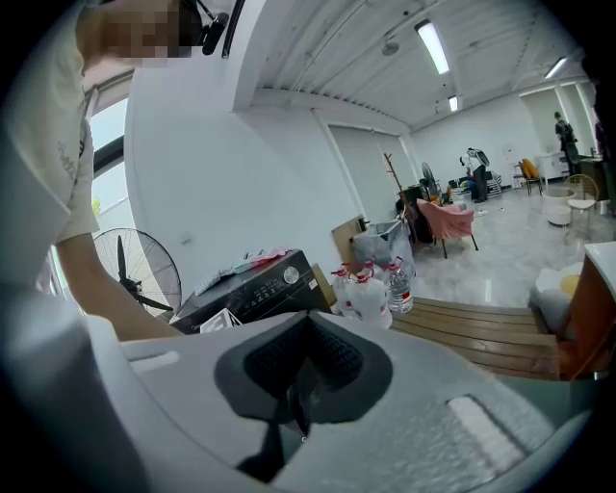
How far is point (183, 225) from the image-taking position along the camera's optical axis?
93.5 cm

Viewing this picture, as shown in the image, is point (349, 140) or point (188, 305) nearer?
point (188, 305)

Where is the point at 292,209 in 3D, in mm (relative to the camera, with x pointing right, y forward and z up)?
(-161, 1412, 319)

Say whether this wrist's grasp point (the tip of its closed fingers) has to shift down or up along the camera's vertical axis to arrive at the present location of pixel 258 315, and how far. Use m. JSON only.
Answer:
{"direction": "down", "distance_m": 0.210}

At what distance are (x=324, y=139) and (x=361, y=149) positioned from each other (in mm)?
1078

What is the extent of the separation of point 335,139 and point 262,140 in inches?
52.25

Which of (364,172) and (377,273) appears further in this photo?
(364,172)

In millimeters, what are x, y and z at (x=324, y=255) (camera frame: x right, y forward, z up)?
(179, 1578, -152)

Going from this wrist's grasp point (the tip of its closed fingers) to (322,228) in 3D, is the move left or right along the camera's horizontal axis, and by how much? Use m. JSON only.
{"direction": "right", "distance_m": 0.166}

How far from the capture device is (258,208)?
1.246 m

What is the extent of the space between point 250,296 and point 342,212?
1.522 meters

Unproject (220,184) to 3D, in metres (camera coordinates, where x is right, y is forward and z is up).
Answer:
(-0.745, 1.086, 0.489)

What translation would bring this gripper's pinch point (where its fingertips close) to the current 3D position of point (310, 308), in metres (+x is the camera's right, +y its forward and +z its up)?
(0.015, 0.482, -0.232)

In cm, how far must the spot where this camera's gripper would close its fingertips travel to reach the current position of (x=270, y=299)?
44.6

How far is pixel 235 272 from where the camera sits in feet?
2.236

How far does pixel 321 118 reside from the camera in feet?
5.550

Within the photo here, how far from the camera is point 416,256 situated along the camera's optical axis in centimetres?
203.1

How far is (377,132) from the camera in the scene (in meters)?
2.818

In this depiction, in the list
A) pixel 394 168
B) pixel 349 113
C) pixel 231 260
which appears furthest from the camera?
pixel 394 168

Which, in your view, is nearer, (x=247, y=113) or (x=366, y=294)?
(x=366, y=294)

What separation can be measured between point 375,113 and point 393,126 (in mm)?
1118

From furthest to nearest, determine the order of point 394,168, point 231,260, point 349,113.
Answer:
point 394,168 > point 349,113 > point 231,260

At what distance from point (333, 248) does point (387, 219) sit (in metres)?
1.698

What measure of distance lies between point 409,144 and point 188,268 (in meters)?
5.901

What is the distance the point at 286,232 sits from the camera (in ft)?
4.500

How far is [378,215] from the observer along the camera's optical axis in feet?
8.164

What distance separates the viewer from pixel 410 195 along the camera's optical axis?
214.0cm
